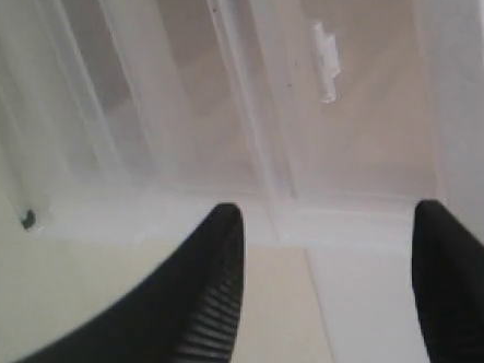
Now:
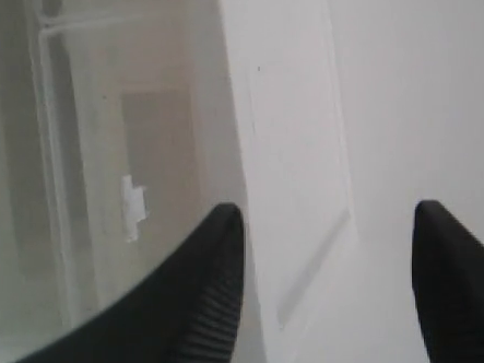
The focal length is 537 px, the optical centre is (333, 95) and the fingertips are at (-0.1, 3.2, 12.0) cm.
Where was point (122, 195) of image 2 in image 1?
[314, 47]
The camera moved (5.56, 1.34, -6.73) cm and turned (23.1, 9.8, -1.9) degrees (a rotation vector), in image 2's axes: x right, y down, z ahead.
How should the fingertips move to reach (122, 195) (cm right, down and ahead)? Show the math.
In image 1: (314, 47)
Lens distortion: small
With the camera's turn undone = (314, 47) rotated by (-23.1, -9.8, 1.9) degrees = (214, 269)
Disparity in x = 214 - 122 = 92 px
Pixels from centre = 214 - 333 = -119 px
Depth = (focal length * move right - pixels from centre * move ahead) / disparity = (537 * 5.56 - (-119) * (-6.73)) / 92 = (2985.72 - 800.87) / 92 = 2184.85 / 92 = 23.7 cm
Right of the camera = (x - centre x) * depth / focal length = (122 - 333) * 23.7 / 537 = -9.3 cm
Down from the camera = (y - centre y) * depth / focal length = (195 - 95) * 23.7 / 537 = 4.4 cm
From the fingertips = (right, down, depth) - fingertips = (-9.3, 4.4, 23.7) - (-0.1, 3.2, 12.0) = (-9.2, 1.2, 11.7) cm
Would closing now pinch that exact spot? no
